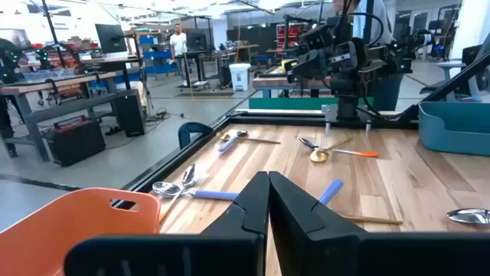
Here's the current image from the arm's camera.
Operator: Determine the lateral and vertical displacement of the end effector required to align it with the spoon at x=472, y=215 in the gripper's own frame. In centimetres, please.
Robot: To line the gripper up with the spoon at x=472, y=215 in its own frame, it should move 29.8 centimetres to the right and 15.7 centimetres down.
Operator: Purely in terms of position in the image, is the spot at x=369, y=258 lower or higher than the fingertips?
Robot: In the image, the spot at x=369, y=258 appears lower than the fingertips.
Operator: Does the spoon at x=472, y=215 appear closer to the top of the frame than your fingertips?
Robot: No.
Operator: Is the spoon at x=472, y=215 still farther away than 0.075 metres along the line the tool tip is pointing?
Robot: yes
